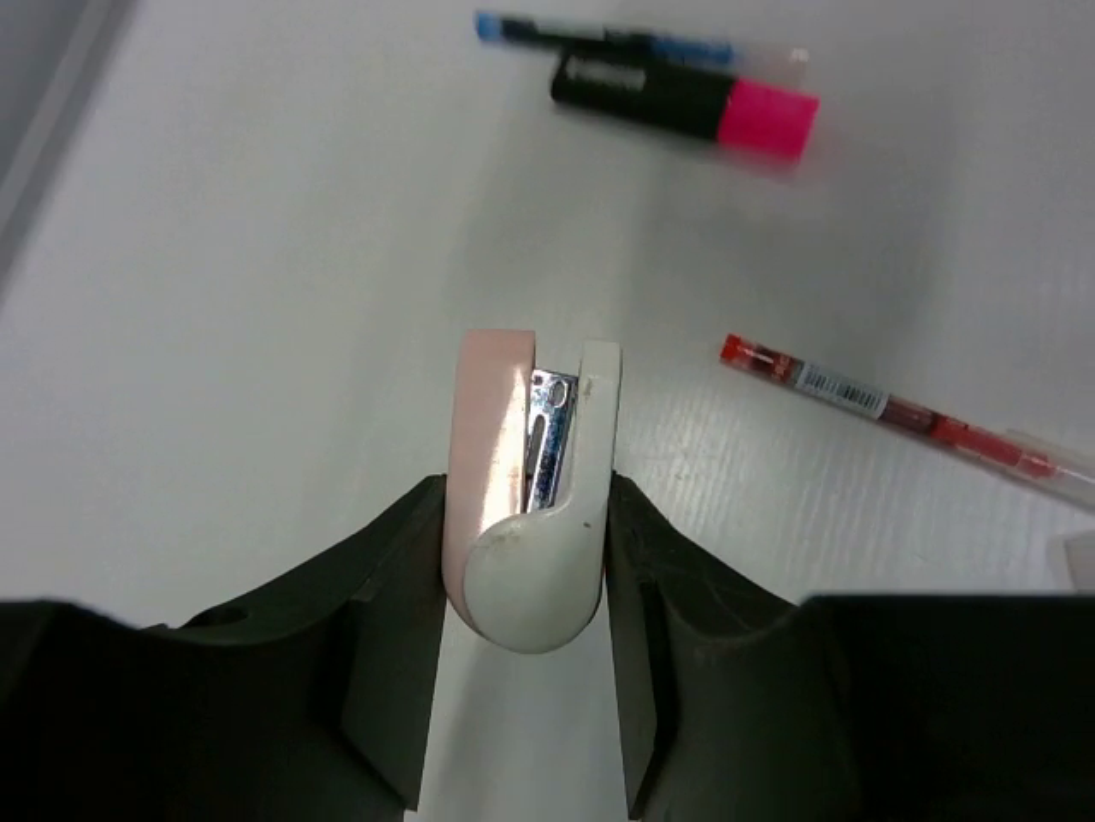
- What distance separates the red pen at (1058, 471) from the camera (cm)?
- ~22 cm
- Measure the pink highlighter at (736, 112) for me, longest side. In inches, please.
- ~4 in
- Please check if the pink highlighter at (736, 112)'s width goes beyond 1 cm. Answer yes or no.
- yes
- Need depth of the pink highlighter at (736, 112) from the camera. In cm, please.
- ~25 cm
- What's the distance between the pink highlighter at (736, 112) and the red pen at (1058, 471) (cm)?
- ~17 cm
